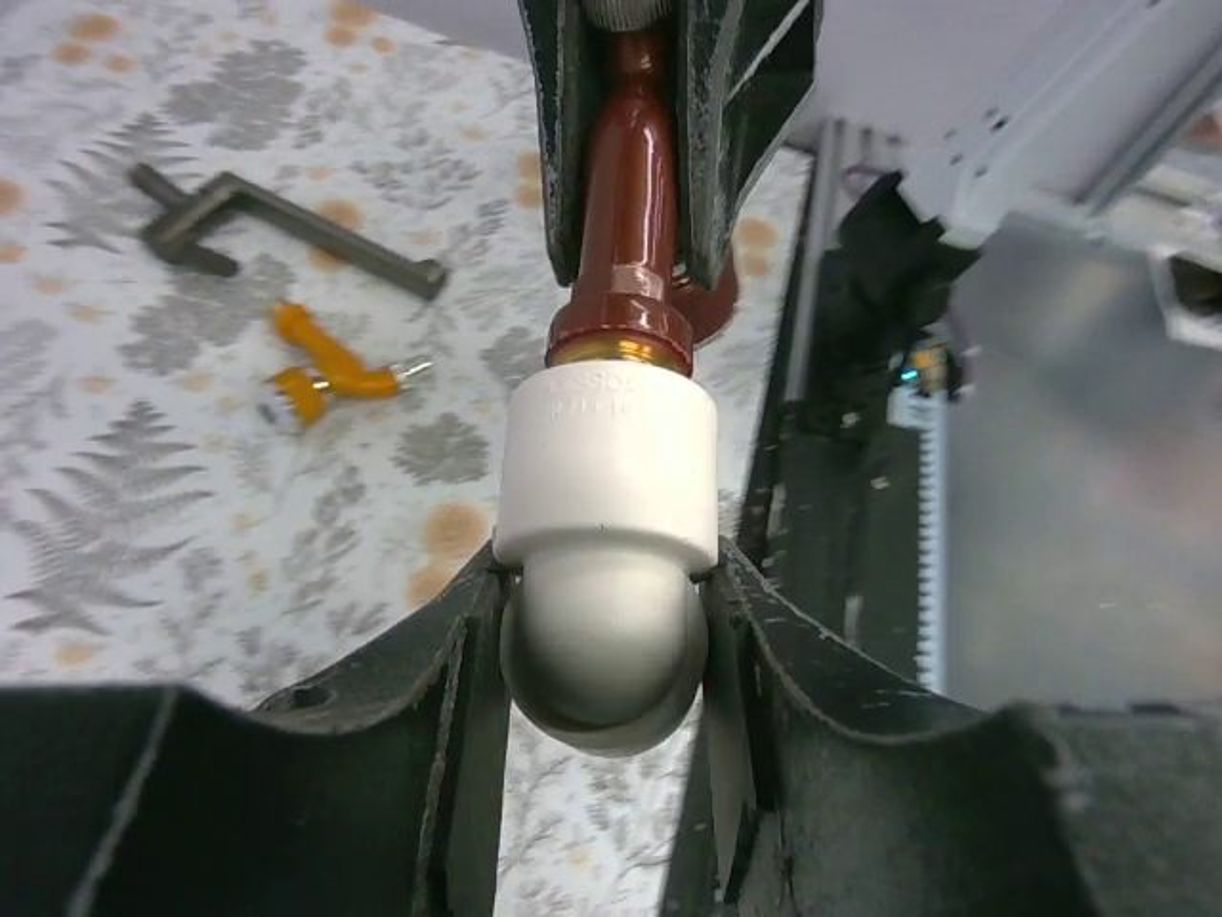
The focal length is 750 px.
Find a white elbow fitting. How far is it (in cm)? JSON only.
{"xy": [608, 478], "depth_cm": 11.1}
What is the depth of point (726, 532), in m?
0.52
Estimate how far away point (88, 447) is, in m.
0.46
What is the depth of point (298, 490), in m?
0.47
